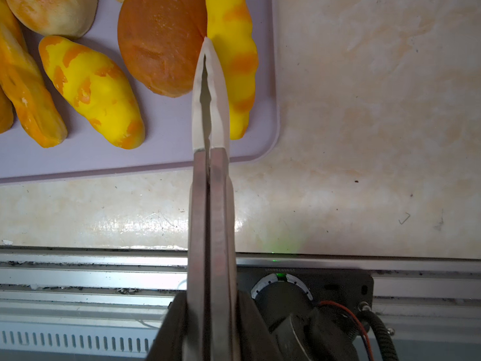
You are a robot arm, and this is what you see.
Which way would a fan aimed from the round brown bun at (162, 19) at the yellow loaf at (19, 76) push the air, right or left as seen by the camera? Return JSON. -> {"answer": "left"}
To switch this shot from landscape to portrait, suppose you rotate it a quarter turn to the right, clockwise. Would the yellow loaf then sit below or above the round brown bun? Return JSON. -> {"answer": "above"}
